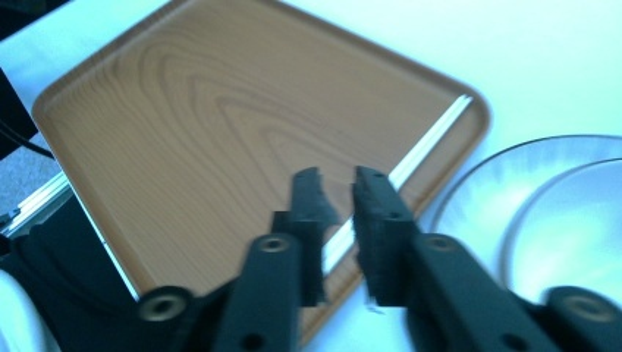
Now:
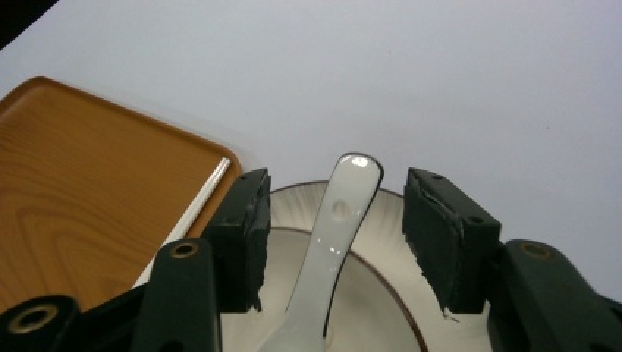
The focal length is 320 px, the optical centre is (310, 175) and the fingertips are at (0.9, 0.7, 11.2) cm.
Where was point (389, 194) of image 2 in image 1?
out of view
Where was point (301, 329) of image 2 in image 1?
out of view
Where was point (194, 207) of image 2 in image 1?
[431, 138]
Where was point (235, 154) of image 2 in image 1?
[484, 95]
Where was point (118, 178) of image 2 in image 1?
[331, 91]
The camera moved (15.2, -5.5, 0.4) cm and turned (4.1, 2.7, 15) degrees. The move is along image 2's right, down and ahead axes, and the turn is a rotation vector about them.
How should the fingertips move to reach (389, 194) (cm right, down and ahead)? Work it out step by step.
Match in image 1: out of view, so can't triangulate
Estimated depth ~ 16.8 cm
Right of the camera = (x - centre x) * depth / focal length = (389 - 310) * 16.8 / 320 = 4.1 cm
Down from the camera = (y - centre y) * depth / focal length = (194 - 175) * 16.8 / 320 = 1.0 cm
Offset = (right, down, depth) - fingertips = (4.1, 1.0, 16.8) - (0.9, 0.7, 11.2) = (3.2, 0.3, 5.6) cm
Would closing now pinch that exact spot? no
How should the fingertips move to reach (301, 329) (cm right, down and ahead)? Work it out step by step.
Match in image 1: out of view, so can't triangulate
Estimated depth ~ 12.1 cm
Right of the camera = (x - centre x) * depth / focal length = (301 - 310) * 12.1 / 320 = -0.3 cm
Down from the camera = (y - centre y) * depth / focal length = (329 - 175) * 12.1 / 320 = 5.8 cm
Offset = (right, down, depth) - fingertips = (-0.3, 5.8, 12.1) - (0.9, 0.7, 11.2) = (-1.2, 5.1, 0.9) cm
Would closing now pinch that exact spot? no
